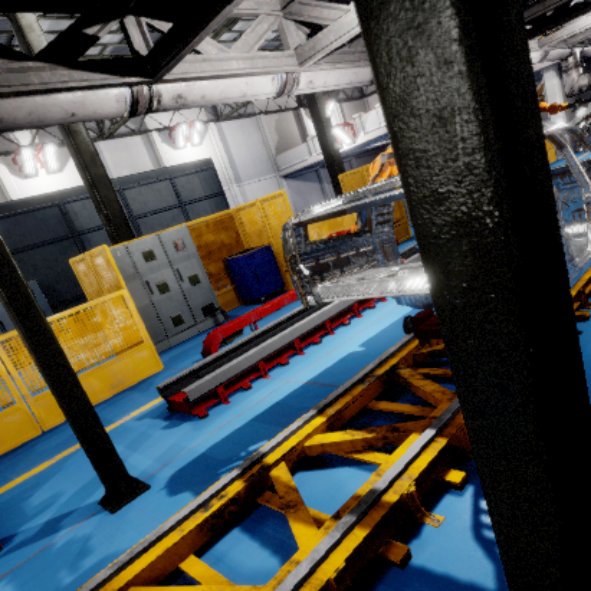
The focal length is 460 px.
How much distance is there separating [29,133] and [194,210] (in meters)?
11.5

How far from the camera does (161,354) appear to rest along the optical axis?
9318 millimetres

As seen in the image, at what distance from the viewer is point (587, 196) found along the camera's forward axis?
431cm

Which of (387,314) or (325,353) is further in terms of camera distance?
(387,314)

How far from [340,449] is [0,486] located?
4353 millimetres

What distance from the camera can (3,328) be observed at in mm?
13686

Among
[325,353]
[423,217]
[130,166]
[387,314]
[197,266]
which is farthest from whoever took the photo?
[130,166]

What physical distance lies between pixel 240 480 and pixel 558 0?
8.16 m

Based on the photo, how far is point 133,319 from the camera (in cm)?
796

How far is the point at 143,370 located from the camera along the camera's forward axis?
7969mm

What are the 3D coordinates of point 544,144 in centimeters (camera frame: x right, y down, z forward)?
(43, -26, 77)

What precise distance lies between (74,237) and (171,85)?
12.2m

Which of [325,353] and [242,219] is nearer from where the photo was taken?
[325,353]

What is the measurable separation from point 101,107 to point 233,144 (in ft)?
92.3

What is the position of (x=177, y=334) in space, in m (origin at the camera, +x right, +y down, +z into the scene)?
(-2.40, 0.84, 9.76)

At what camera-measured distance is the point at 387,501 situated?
8.20 feet

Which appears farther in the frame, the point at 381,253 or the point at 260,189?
the point at 260,189

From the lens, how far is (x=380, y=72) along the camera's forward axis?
0.77 meters

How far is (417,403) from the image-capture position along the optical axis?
3.89 metres

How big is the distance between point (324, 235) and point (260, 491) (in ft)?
26.8

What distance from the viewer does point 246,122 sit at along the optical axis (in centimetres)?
3231

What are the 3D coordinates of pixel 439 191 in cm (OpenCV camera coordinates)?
(24, -17, 77)

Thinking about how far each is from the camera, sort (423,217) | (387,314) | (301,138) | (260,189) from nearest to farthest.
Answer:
(423,217) → (387,314) → (260,189) → (301,138)
